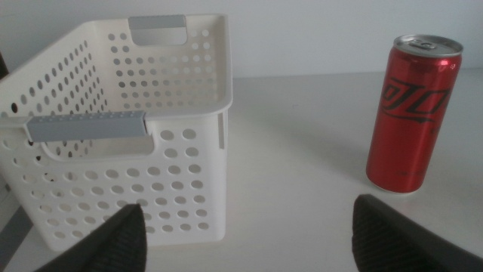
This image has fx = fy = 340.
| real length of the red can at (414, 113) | 149 mm. |
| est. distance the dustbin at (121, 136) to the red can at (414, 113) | 234 mm. |
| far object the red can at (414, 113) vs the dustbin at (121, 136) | The red can. |
